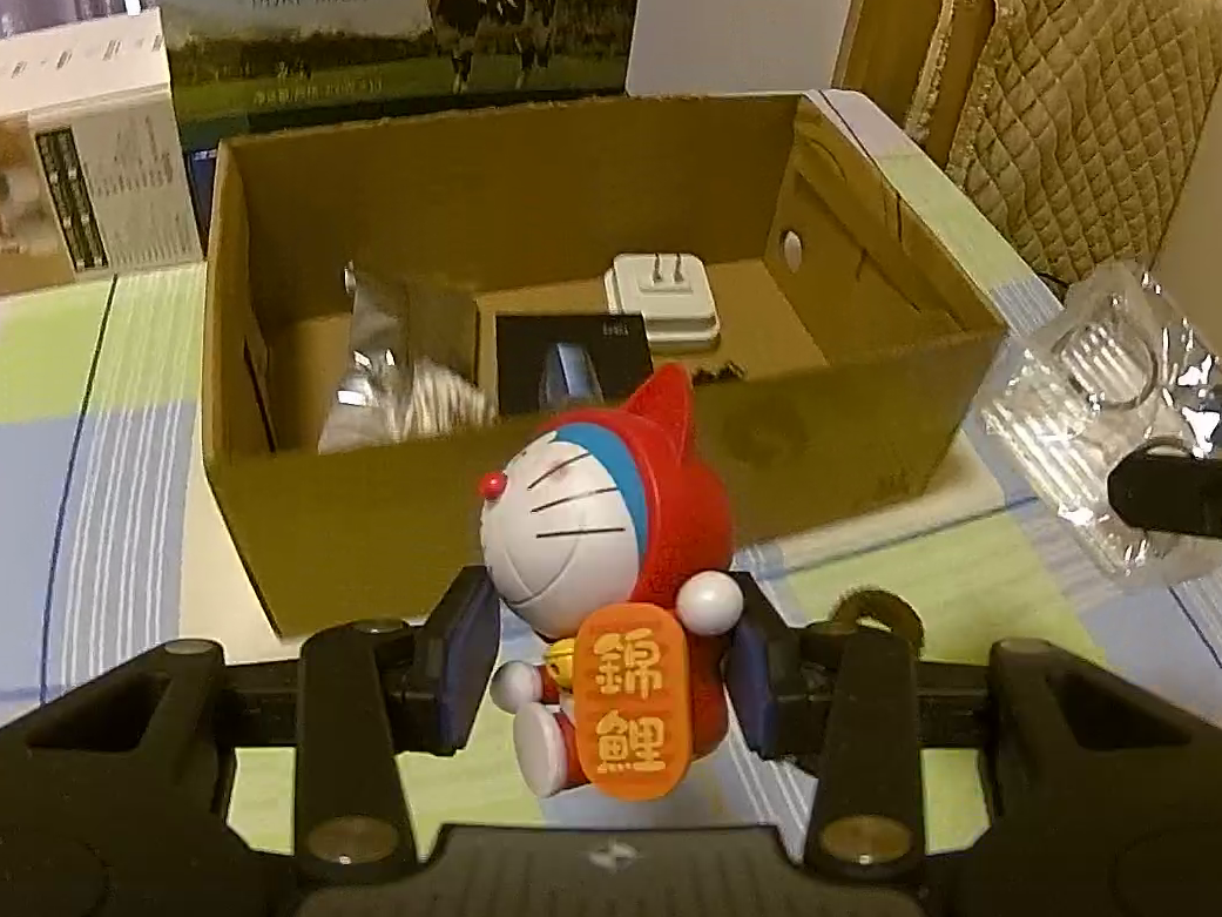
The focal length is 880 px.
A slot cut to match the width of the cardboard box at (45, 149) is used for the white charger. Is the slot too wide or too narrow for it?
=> Too wide.
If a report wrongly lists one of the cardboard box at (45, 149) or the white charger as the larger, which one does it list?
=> The white charger.
